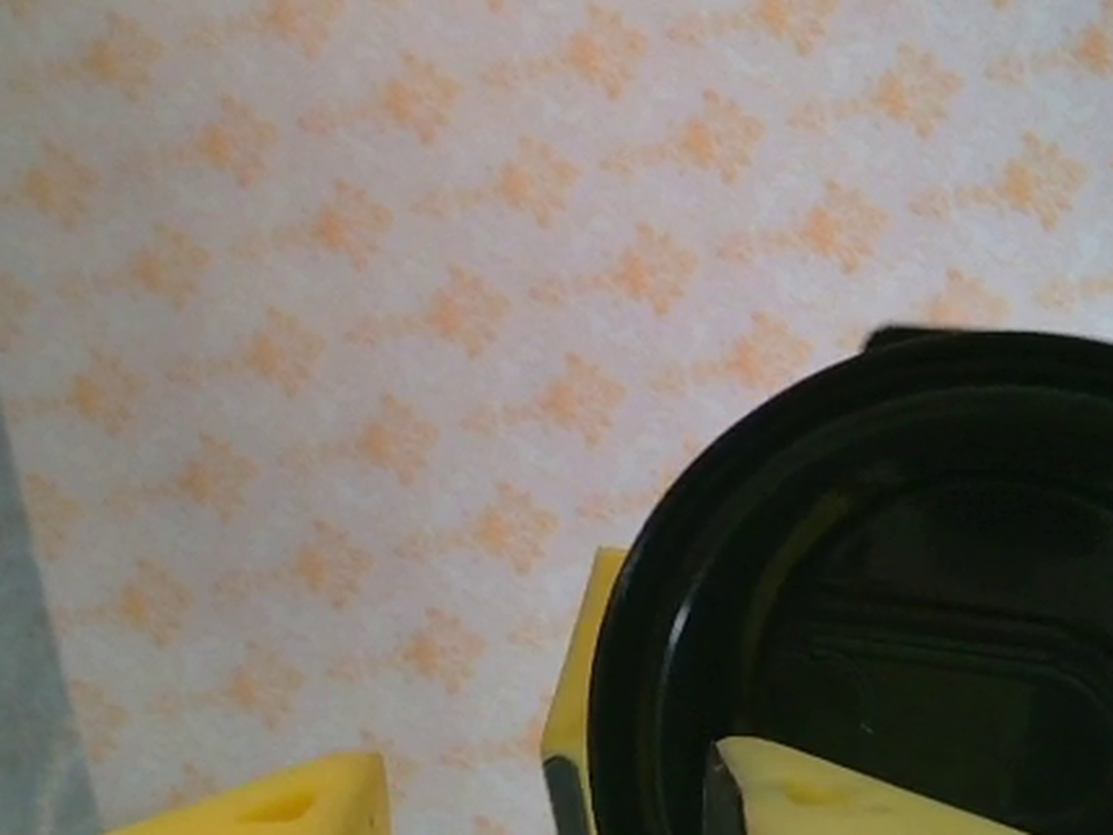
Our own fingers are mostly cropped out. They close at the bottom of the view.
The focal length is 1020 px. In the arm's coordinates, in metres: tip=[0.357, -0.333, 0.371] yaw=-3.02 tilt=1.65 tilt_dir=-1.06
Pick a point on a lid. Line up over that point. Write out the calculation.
Lid: pixel (1000, 652)
Spot straight below the gripper: (560, 794)
Error right in the picture ≈ 0.005 m
Error up in the picture ≈ 0.025 m
Picture right, in the arm's axes = (cos(yaw), sin(yaw)) = (cos(-3.02), sin(-3.02)) = (-0.993, -0.121)
Picture up, in the arm's axes = (-sin(yaw), cos(yaw)) = (0.121, -0.993)
Move = error right · picture right + error up · picture up = 0.005 · (-0.993, -0.121) + 0.025 · (0.121, -0.993) = (-0.002, -0.025) m
Goal = tip + move = (0.357, -0.333) + (-0.002, -0.025) = (0.355, -0.358) m
Distance to move = √((-0.002)² + (-0.025)²) = 0.025 m
Already lined up (within 0.02 m)? 0.025 ≥ 0.02, so no
